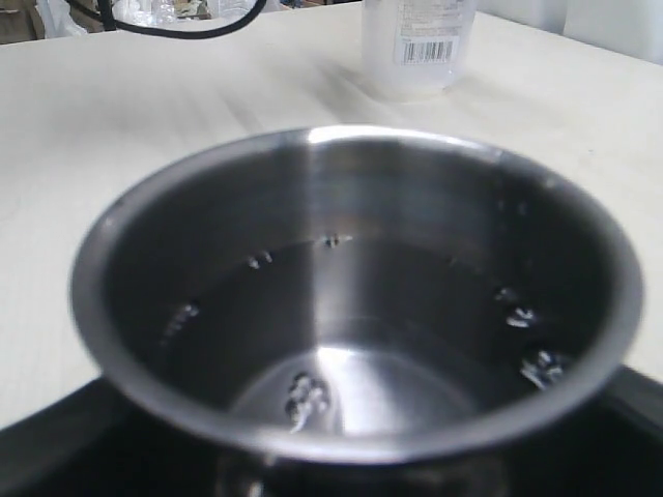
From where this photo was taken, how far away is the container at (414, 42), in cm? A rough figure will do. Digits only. 31
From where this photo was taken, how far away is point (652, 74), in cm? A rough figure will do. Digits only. 37
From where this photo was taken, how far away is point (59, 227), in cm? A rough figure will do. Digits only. 22
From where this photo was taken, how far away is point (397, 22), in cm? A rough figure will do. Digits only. 30
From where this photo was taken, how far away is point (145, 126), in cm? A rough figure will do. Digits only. 31
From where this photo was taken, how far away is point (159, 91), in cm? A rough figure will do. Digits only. 36
